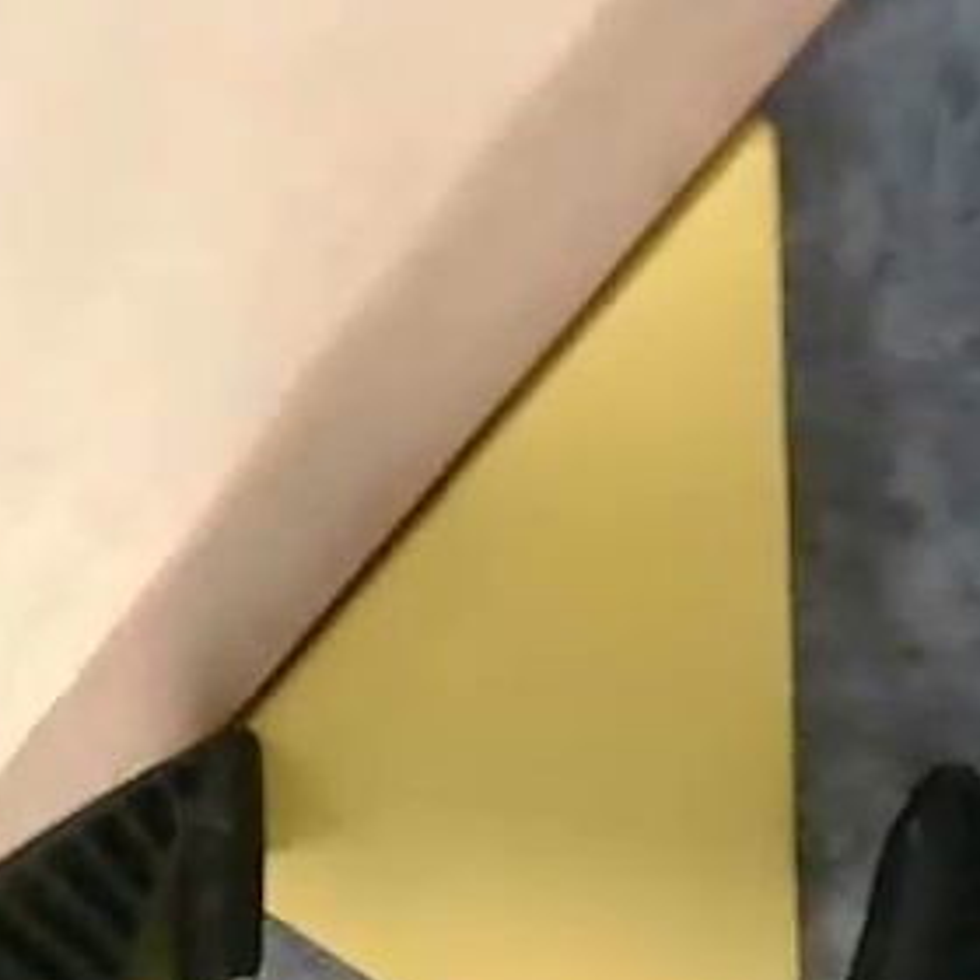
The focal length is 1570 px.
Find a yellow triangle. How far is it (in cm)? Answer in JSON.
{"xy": [617, 705], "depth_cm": 11.9}
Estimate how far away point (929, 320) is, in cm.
11.5
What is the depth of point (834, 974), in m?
0.136
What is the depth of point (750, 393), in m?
0.110
